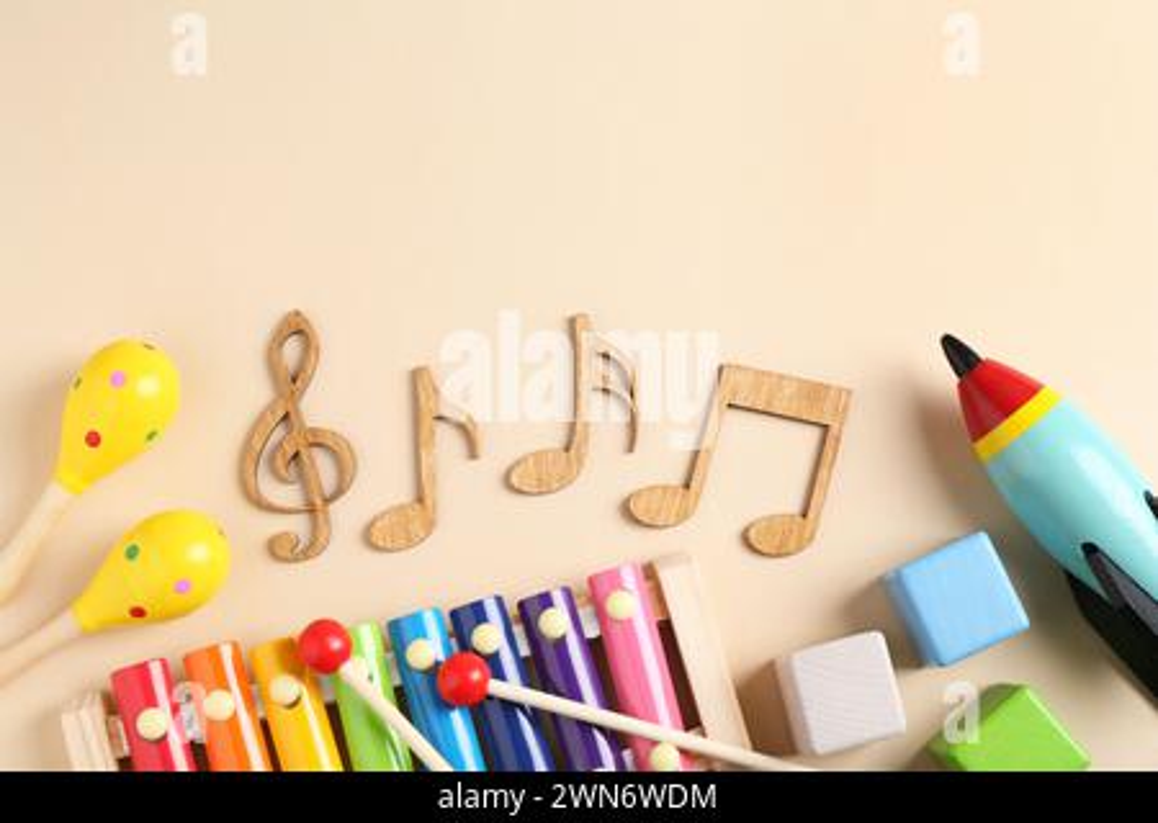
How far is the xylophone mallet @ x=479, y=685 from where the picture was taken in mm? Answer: 721 millimeters
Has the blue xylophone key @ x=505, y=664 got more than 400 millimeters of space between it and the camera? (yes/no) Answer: yes
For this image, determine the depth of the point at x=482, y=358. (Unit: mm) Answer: 769 millimeters
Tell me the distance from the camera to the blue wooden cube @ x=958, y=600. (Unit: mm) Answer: 750 millimeters
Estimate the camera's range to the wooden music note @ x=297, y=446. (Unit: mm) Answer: 753 millimeters
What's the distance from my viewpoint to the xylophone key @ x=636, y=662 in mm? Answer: 738 millimeters
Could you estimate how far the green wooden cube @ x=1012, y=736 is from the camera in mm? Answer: 742 millimeters
